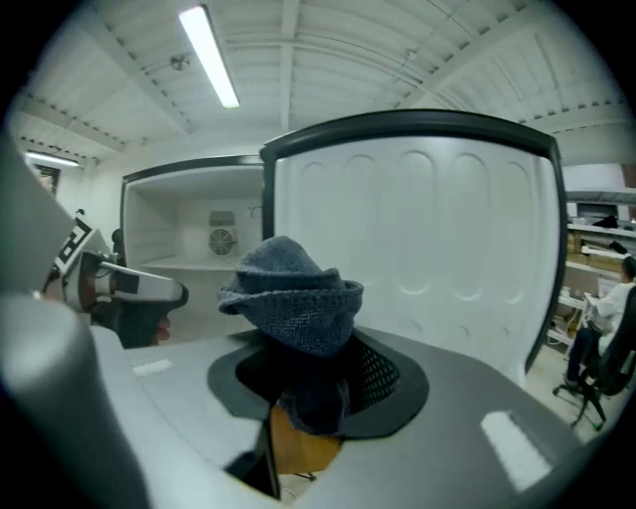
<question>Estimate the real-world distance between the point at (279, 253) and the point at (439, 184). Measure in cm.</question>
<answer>16.1 cm</answer>
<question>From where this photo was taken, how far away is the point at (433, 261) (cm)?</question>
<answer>13.0 cm</answer>
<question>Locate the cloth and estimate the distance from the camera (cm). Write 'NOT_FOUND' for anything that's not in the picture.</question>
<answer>(290, 292), 6.7 cm</answer>
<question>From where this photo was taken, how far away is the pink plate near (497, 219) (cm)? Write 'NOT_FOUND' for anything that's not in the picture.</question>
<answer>NOT_FOUND</answer>
